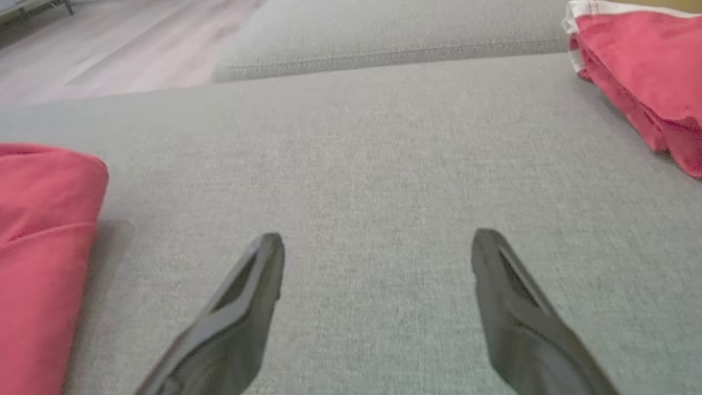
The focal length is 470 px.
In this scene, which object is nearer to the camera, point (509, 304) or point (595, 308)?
point (509, 304)

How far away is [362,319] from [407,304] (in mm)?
19

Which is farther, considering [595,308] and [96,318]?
[96,318]

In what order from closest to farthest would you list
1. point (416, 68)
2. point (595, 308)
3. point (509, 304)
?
1. point (509, 304)
2. point (595, 308)
3. point (416, 68)

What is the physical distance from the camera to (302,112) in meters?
0.34

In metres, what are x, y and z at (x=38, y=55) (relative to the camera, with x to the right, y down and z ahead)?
(-1.371, -0.627, 2.122)

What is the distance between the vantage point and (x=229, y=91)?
0.40 meters

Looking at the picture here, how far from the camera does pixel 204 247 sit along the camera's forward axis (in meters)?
0.23

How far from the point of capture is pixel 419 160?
0.26 m

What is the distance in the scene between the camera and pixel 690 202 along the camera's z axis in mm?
210

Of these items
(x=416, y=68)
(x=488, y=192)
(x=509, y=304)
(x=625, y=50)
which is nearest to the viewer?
(x=509, y=304)

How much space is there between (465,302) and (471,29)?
0.46 meters

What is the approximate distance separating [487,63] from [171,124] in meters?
0.25

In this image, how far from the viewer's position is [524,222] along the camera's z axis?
21.3 cm

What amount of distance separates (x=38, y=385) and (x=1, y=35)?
3172 mm

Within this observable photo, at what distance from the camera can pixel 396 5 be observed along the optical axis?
0.63 metres

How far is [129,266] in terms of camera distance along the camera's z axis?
22.6 centimetres

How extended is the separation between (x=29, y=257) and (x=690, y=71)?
33.3cm

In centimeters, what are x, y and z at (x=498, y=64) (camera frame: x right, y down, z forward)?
(11.9, -10.7, 37.8)

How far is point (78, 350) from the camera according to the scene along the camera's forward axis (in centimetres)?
19.2

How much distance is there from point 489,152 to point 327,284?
0.12m

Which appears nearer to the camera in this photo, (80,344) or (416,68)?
(80,344)

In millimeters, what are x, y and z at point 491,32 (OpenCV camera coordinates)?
(167, -196, 556)
